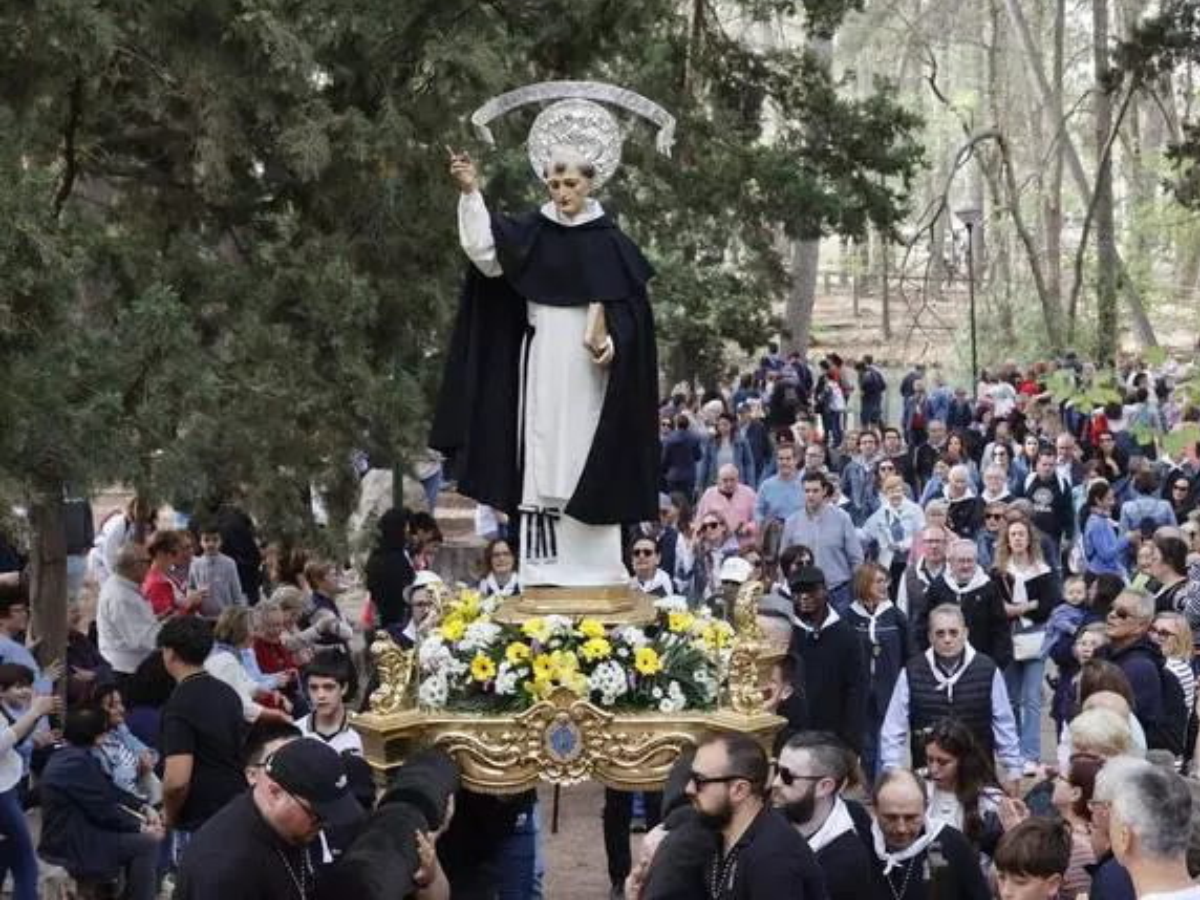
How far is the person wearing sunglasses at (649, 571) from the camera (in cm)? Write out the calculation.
Edges: (636, 539), (662, 598)
Real size ≈ 39.2 cm
Size in the image = √((662 - 636)² + (598 - 539)²) = 64 px
Focal length ≈ 3470 px
Distance = focal length · real size / size in the image = 3470 · 39.2 / 64 = 2125.4 cm
